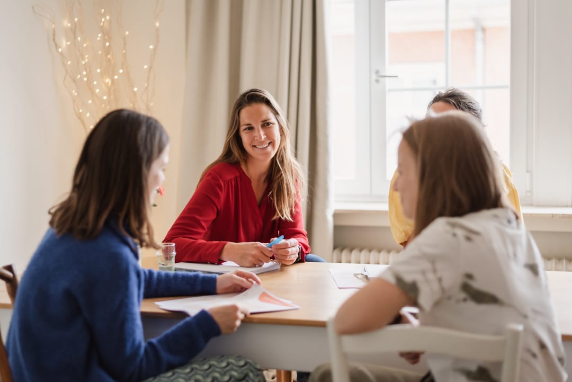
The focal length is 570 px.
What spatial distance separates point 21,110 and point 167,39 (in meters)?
0.93

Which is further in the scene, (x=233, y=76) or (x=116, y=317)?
(x=233, y=76)

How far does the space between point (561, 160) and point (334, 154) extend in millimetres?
1171

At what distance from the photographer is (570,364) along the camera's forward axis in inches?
49.3

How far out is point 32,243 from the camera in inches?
112

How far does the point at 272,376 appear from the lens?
2.59 metres

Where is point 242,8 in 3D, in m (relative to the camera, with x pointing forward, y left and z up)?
(3.15, 0.24, 1.01)

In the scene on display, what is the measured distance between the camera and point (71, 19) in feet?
10.1

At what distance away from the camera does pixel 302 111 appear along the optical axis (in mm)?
2953

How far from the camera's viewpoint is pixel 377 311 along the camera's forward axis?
1.03m

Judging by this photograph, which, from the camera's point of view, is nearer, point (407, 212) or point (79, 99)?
point (407, 212)

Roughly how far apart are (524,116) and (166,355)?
2337 millimetres

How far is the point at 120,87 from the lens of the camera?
130 inches

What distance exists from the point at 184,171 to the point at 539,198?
187 centimetres

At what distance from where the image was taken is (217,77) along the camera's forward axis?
3.08 m

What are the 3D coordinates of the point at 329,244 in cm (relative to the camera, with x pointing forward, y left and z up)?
(293, -22, -28)

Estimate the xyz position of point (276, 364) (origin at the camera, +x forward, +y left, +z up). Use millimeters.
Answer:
(1377, 22, -418)

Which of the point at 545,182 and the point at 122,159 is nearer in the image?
the point at 122,159

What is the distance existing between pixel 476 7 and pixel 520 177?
0.92 meters

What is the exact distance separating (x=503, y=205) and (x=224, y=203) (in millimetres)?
1287

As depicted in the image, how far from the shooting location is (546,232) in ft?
9.19
